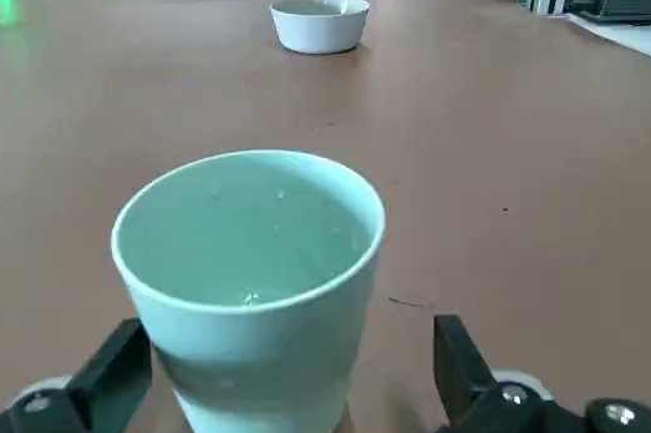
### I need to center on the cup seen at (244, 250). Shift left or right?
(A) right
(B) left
(B)

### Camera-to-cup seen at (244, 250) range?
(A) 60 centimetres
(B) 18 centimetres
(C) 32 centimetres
(B)

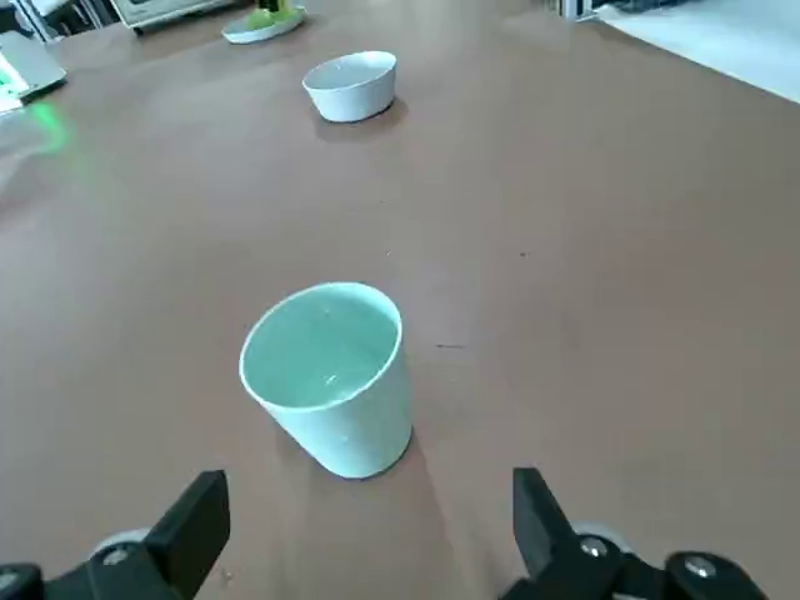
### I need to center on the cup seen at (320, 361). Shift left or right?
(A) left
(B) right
(A)

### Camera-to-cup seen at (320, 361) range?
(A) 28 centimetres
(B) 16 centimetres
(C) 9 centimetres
(A)

